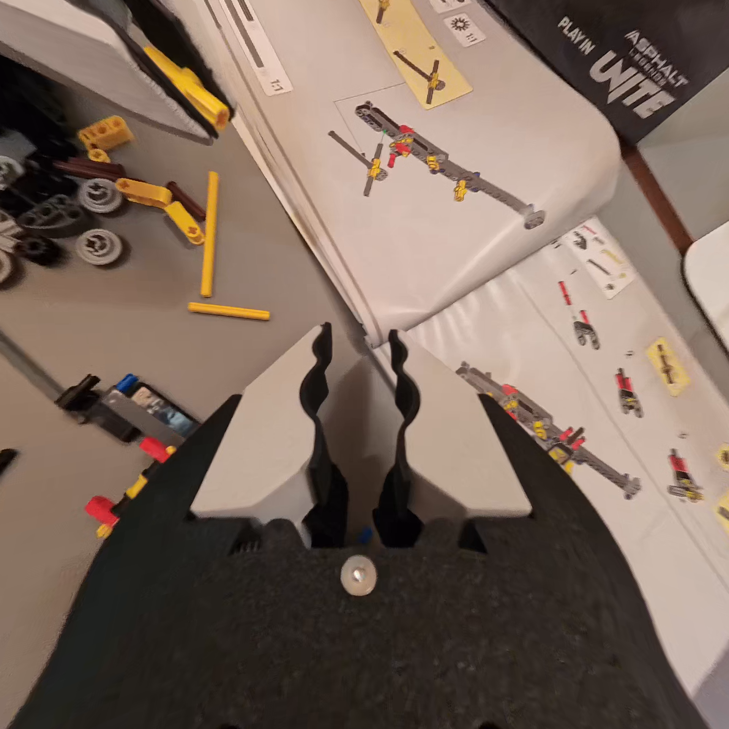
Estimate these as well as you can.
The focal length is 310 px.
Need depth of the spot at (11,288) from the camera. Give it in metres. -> About 0.144 m
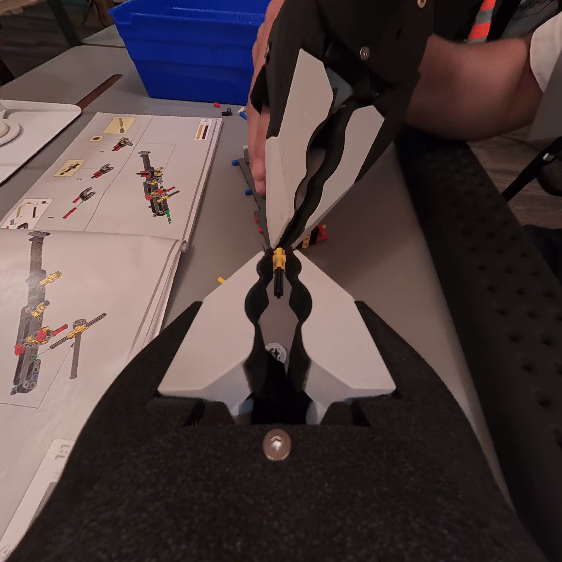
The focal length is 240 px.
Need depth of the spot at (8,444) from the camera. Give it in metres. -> About 0.146 m
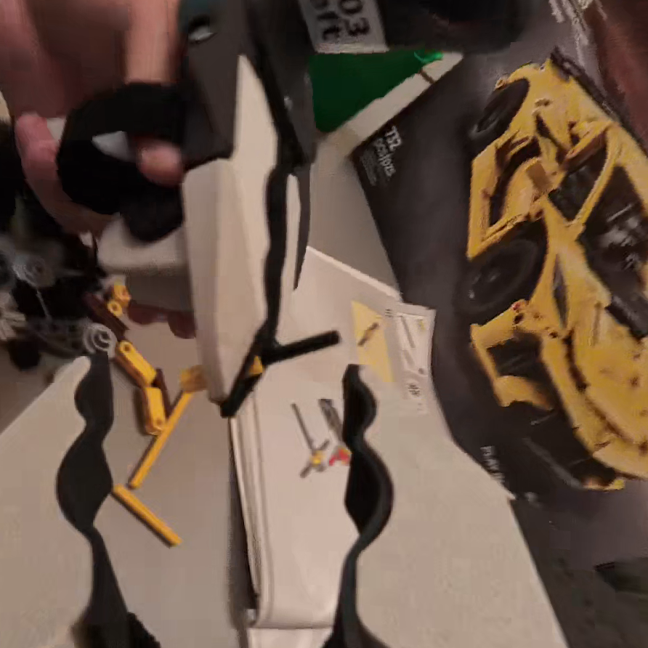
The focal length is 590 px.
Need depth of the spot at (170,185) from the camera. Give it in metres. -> About 0.181 m
